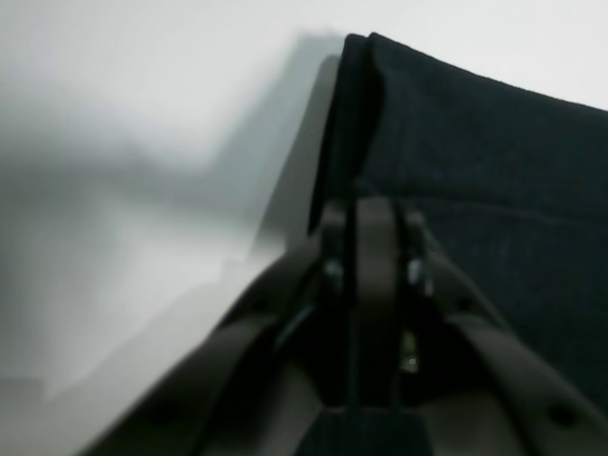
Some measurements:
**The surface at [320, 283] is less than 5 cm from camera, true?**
no

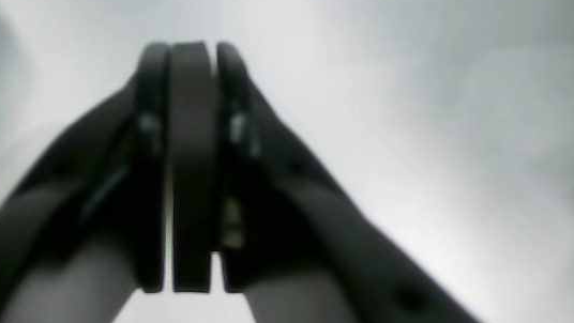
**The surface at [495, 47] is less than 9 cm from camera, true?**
no

